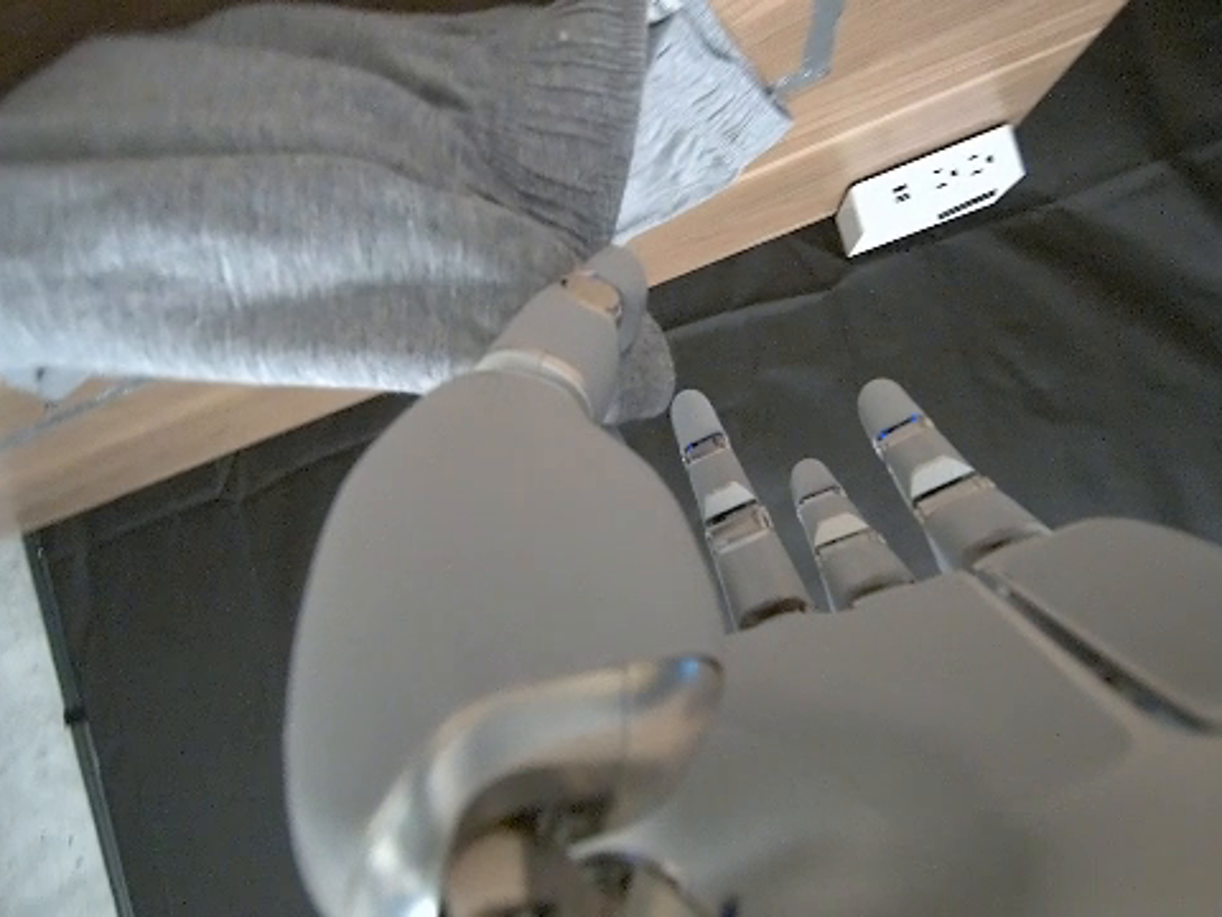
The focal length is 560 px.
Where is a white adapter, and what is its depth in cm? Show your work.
Pixel: (938, 187)
Edges: (917, 160), (942, 224)
Apparent span = sqrt((942 - 917)^2 + (224 - 160)^2) = 69 px
Real span ≈ 6.3 cm
Distance from the camera = focal length * real span / apparent span = 560 * 6.3 / 69 = 51.1 cm
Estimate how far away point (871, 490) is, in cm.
59.3
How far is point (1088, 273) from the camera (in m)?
0.542
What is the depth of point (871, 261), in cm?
59.6
